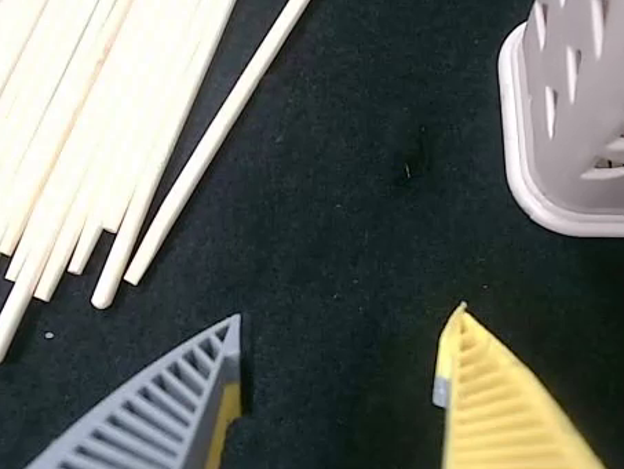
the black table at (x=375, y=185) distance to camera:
0.18 metres.
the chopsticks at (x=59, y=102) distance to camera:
0.20 metres.
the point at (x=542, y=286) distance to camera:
0.17 metres.
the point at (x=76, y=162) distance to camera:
0.19 metres.
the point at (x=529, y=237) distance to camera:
0.18 metres.
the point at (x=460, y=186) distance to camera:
0.18 metres.
